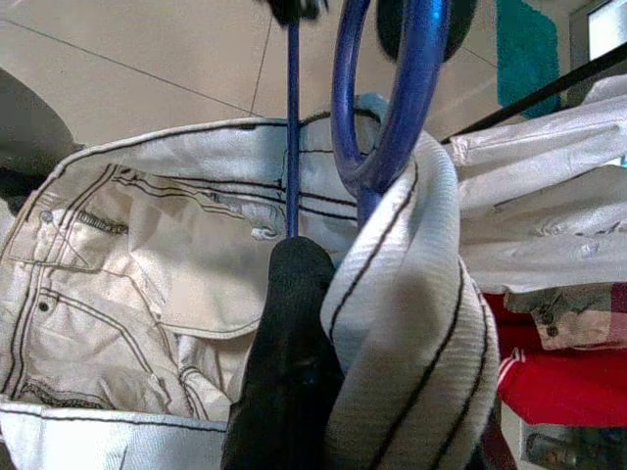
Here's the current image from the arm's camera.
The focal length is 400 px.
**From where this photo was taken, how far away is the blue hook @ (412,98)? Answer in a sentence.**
I'd estimate 56 mm.

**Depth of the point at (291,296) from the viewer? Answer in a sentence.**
The point at (291,296) sits about 69 mm away.

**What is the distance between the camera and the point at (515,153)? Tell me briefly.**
460 mm.

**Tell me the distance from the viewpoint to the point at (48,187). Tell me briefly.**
Depth: 208 mm.

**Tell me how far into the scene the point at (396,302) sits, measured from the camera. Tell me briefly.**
64 mm or so.

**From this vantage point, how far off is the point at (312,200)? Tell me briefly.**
About 130 mm.

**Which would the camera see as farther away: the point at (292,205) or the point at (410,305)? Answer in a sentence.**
The point at (292,205) lies farther out.

